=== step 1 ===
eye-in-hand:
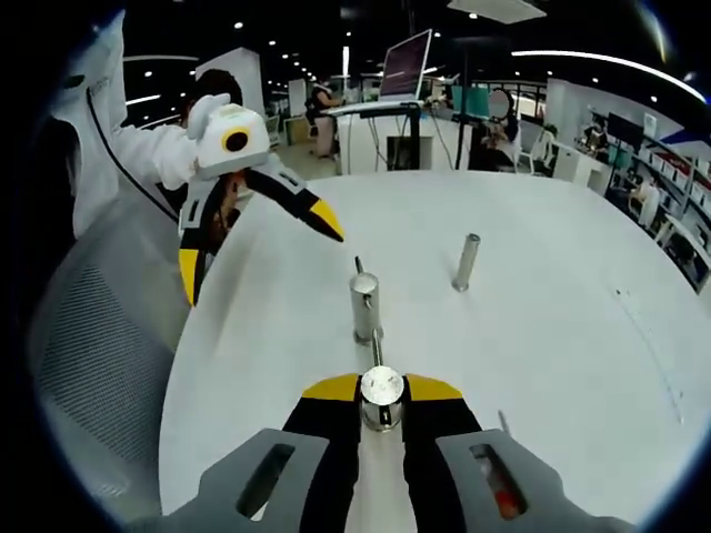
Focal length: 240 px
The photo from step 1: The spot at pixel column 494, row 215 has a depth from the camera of 36.2 cm.
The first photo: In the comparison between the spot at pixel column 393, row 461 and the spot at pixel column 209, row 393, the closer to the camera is the spot at pixel column 393, row 461.
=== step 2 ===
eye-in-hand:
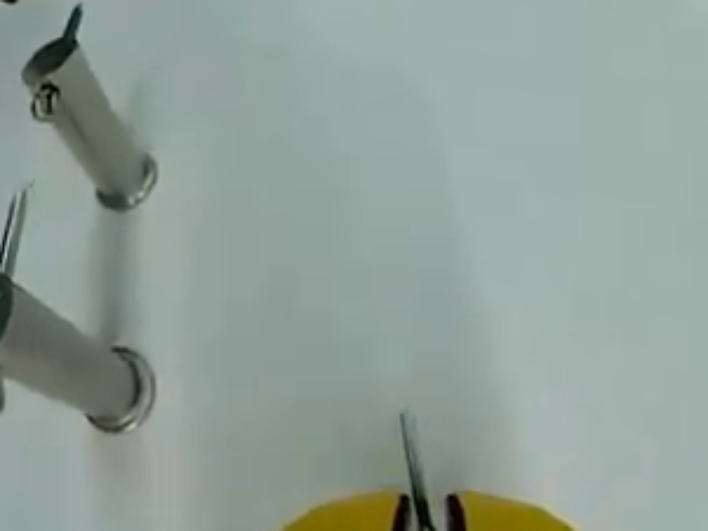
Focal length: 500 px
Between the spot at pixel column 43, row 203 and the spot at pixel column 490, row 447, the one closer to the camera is the spot at pixel column 490, row 447.
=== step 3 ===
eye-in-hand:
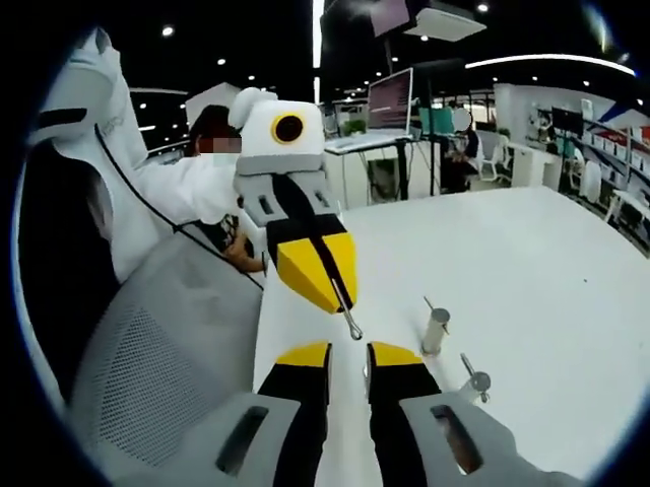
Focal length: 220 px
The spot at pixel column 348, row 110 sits 439.2 cm from the camera.
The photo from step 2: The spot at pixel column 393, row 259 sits 15.3 cm from the camera.
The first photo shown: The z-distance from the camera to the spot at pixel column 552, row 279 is 23.8 cm.
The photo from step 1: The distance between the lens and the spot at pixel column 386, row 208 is 38.4 cm.
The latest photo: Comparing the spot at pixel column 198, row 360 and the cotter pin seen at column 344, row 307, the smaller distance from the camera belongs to the cotter pin seen at column 344, row 307.
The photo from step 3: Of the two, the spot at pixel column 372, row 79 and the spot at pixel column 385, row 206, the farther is the spot at pixel column 372, row 79.
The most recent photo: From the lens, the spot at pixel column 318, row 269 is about 12.0 cm away.
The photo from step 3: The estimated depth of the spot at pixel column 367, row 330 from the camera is 25.5 cm.
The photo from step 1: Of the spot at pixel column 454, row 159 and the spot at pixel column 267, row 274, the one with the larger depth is the spot at pixel column 454, row 159.
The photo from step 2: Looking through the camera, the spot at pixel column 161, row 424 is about 13.4 cm away.
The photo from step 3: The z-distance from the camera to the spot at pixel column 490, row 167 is 185.8 cm.
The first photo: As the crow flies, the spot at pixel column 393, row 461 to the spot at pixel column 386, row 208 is 35.3 cm.
